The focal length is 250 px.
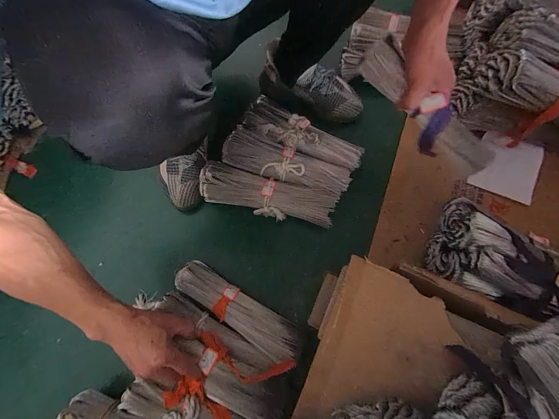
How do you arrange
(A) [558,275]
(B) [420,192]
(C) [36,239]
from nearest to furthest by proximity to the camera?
(C) [36,239], (A) [558,275], (B) [420,192]

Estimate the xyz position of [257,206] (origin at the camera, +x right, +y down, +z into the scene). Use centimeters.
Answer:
(-4.3, -0.7, 48.7)

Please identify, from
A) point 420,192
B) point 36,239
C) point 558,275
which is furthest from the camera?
point 420,192

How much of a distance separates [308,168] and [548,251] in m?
0.433

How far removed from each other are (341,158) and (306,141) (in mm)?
80

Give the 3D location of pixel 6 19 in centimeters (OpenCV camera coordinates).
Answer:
(-17.7, -12.3, 16.0)

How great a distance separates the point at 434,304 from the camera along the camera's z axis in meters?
0.310

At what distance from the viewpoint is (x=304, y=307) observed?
461mm

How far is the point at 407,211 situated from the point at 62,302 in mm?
596

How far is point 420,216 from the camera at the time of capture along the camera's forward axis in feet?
1.680

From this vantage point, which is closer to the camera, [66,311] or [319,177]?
[66,311]

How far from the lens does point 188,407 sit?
383 mm

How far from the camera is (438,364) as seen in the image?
0.284 m

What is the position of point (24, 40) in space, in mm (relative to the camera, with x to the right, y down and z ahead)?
(-173, -115, 167)

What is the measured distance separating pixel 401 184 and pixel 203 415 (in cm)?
56.6

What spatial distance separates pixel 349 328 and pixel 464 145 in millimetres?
336

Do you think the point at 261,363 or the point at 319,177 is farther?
the point at 319,177

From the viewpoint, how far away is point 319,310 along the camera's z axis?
452 mm

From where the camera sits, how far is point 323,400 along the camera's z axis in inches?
10.71

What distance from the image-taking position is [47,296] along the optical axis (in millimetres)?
304

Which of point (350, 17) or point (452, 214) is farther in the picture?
point (452, 214)

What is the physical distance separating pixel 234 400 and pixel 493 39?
0.873m

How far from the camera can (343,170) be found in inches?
19.59
